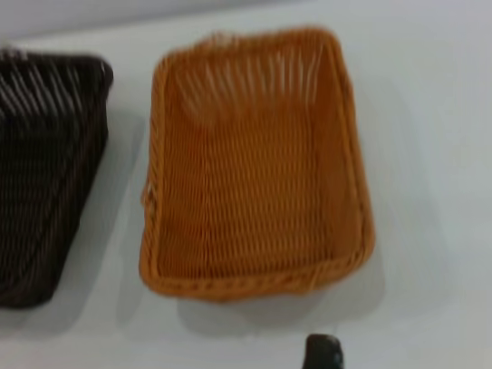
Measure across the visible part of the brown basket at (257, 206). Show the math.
Actual span ≈ 19.2 cm
Opposite edges: (148, 175), (360, 155)
Span in pixels = √((360 − 148)² + (175 − 155)²) = 213 px
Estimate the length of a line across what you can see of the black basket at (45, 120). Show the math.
Actual span ≈ 26.5 cm
Opposite edges: (48, 55), (48, 299)
Span in pixels = 299 − 55 = 244 px
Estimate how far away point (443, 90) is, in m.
0.599
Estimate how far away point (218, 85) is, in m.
0.600
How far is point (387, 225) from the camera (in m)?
0.529
